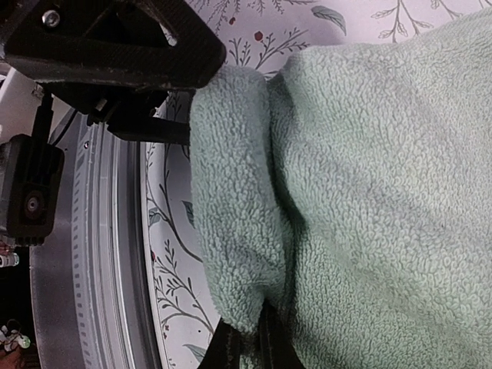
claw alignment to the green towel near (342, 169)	right 33 millimeters / up 53 millimeters
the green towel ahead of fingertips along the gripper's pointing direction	20 millimeters
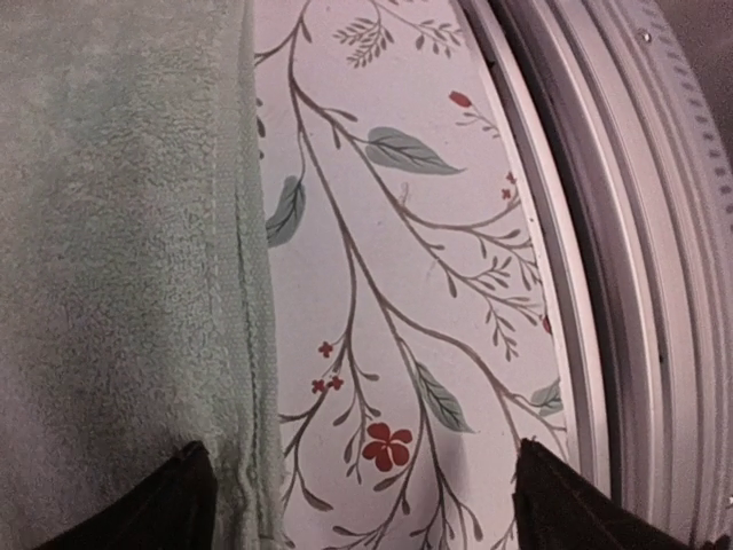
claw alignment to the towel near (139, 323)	left 63 millimeters / up 32 millimeters
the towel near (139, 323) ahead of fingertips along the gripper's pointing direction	18 millimeters
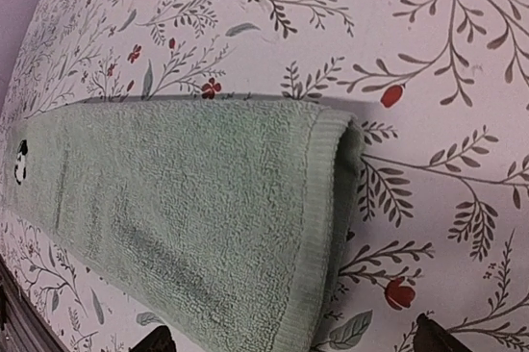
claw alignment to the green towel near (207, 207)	left 43 millimeters / up 6 millimeters
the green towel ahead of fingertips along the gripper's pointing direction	75 millimeters
